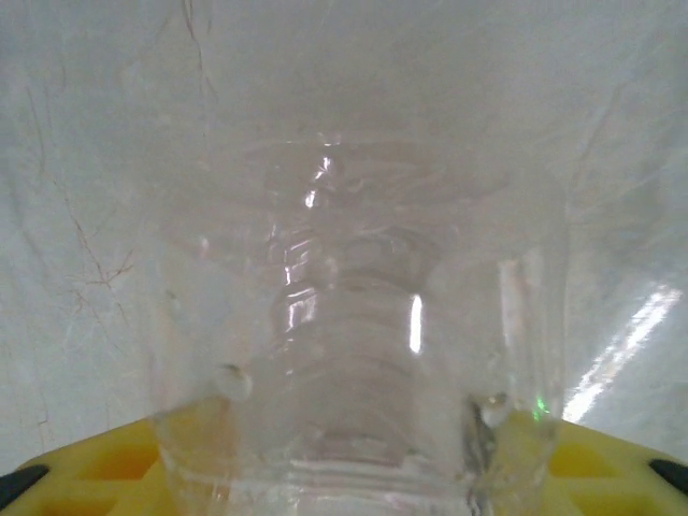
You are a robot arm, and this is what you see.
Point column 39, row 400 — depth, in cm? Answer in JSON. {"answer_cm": 17.0}
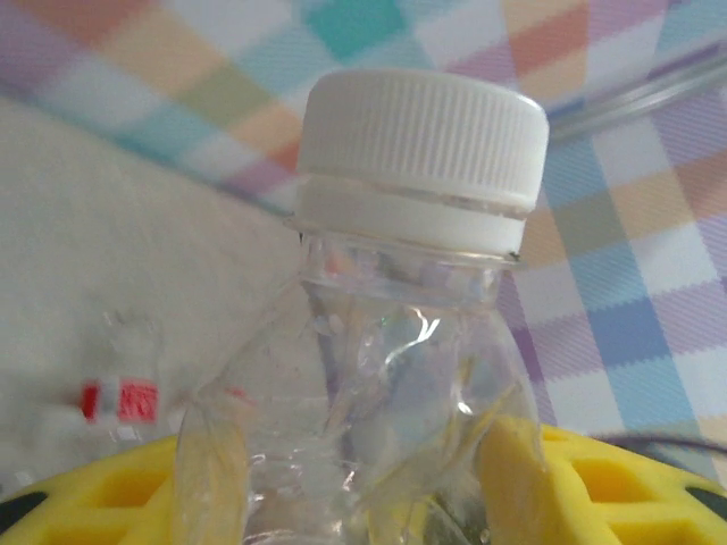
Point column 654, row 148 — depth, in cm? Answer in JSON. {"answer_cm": 66.3}
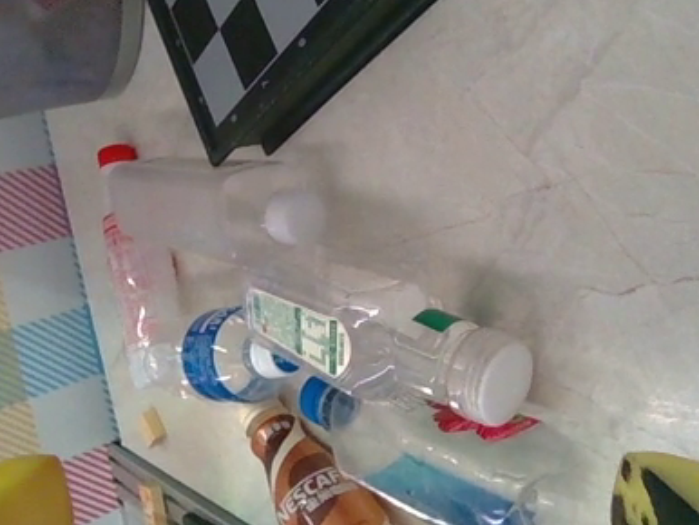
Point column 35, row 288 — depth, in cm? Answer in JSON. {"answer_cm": 81.9}
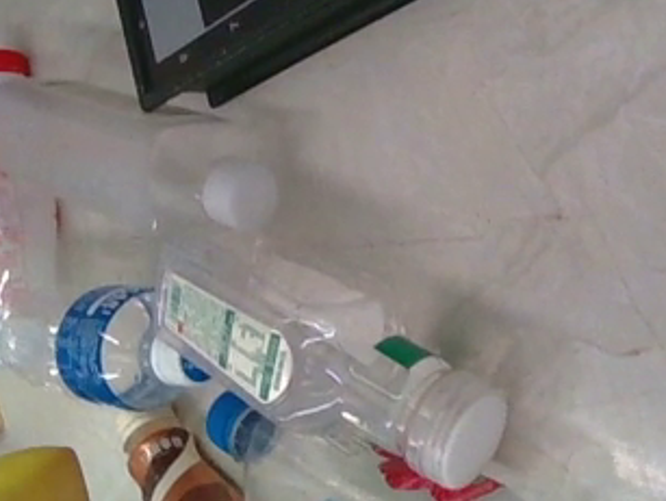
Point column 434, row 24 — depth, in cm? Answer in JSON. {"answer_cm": 33.0}
